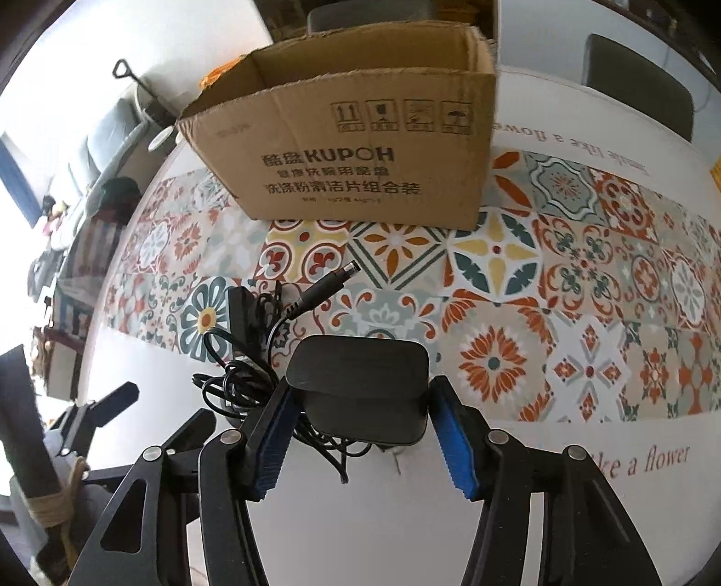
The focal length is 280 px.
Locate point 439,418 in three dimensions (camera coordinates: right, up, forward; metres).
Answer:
(0.030, -0.046, 0.096)

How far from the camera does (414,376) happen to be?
0.099m

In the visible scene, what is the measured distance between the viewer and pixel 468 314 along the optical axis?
0.694 ft

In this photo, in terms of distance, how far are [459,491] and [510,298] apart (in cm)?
15.8

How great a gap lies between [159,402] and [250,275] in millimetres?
185

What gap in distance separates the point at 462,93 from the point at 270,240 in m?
0.228

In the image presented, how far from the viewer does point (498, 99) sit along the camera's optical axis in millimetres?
312

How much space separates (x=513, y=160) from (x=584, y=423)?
0.903ft

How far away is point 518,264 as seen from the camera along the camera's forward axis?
0.217 m

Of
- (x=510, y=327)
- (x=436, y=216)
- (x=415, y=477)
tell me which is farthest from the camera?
(x=436, y=216)

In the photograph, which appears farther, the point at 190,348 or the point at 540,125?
the point at 540,125

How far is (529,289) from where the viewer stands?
0.680ft

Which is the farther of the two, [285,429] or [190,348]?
[190,348]

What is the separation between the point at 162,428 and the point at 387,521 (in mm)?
253

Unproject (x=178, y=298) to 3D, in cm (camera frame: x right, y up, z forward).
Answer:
(-21.8, -0.4, 28.9)

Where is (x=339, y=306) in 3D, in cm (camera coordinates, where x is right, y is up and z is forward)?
(-1.7, -1.2, 23.8)

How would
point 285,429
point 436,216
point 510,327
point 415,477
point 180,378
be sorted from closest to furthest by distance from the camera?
point 285,429, point 415,477, point 510,327, point 436,216, point 180,378

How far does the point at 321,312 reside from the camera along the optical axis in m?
0.240

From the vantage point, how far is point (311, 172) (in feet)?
0.669

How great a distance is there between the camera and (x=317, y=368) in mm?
106

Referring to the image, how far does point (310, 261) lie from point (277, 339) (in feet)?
0.255

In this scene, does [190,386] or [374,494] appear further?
[190,386]

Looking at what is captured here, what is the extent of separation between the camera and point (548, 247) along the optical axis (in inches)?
8.52
